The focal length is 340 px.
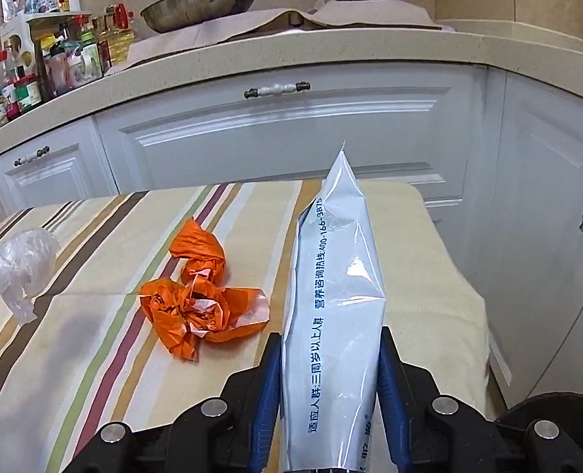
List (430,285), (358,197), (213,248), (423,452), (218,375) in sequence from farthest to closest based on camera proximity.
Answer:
(213,248) → (430,285) → (218,375) → (358,197) → (423,452)

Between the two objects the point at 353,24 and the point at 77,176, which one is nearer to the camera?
the point at 353,24

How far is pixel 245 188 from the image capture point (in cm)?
40.9

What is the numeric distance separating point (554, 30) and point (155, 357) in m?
0.939

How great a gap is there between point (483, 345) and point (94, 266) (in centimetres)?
35.4

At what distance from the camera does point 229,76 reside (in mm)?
562

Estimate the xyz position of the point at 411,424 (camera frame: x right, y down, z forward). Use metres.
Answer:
(0.028, 0.044, 0.068)

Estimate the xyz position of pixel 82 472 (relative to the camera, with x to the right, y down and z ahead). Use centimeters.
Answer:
(-4.8, 5.0, 5.2)

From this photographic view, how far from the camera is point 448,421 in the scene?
65mm

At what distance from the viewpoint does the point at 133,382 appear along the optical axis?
7.53 inches

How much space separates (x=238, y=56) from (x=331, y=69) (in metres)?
0.164

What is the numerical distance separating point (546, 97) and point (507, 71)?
119 mm

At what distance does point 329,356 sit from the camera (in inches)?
4.01

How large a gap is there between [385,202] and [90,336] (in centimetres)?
29.8

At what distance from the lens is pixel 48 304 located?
27.0cm

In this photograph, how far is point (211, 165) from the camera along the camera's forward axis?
2.150ft

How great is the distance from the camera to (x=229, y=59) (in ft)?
1.750

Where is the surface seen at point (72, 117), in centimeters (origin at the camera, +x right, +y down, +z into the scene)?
(-45.5, -24.8, 57.2)

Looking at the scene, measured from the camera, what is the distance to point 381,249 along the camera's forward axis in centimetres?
27.3

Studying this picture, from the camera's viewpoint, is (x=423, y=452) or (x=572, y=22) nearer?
(x=423, y=452)

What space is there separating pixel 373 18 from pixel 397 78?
0.164 m

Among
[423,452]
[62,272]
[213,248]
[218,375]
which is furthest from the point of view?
[62,272]

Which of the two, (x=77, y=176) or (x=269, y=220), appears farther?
(x=77, y=176)
